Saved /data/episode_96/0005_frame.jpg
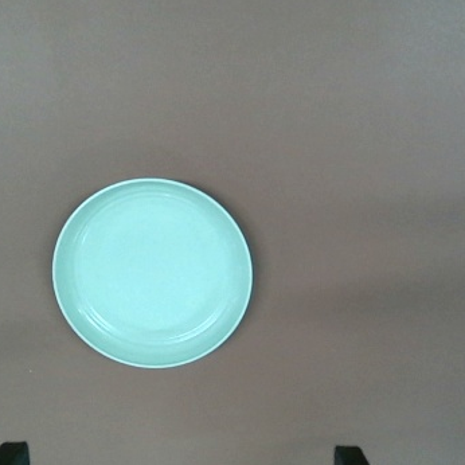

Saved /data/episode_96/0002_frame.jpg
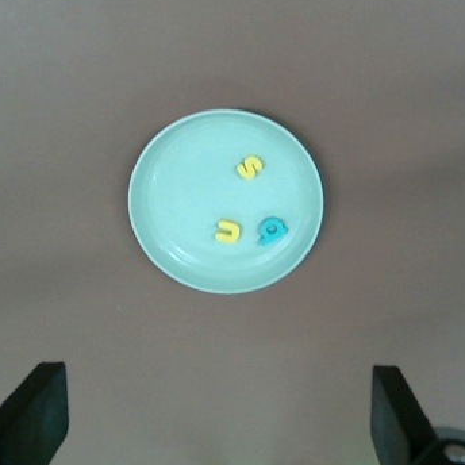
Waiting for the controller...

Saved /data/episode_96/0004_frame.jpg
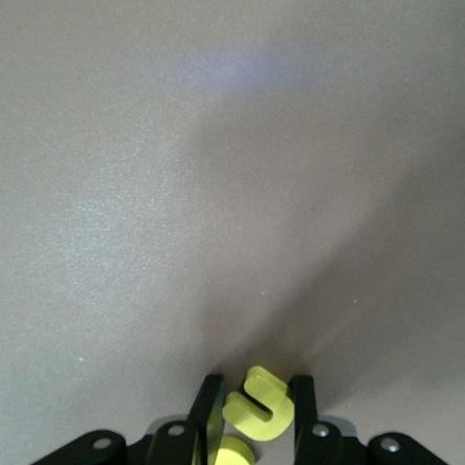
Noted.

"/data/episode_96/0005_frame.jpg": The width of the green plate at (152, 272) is 7.8 inches.
